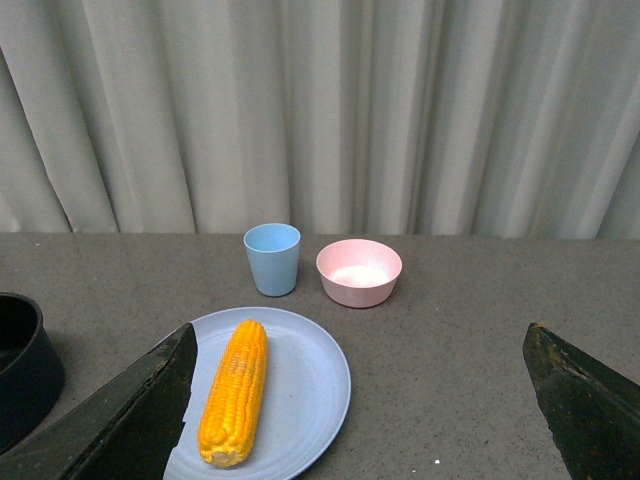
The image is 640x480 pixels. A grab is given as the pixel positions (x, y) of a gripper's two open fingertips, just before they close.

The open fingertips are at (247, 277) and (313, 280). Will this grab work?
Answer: No

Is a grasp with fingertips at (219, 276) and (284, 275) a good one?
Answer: No

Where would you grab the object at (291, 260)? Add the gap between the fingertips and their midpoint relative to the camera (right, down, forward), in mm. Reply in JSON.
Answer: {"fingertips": [[240, 264], [305, 267]], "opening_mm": 88, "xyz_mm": [-64, 29, 538]}

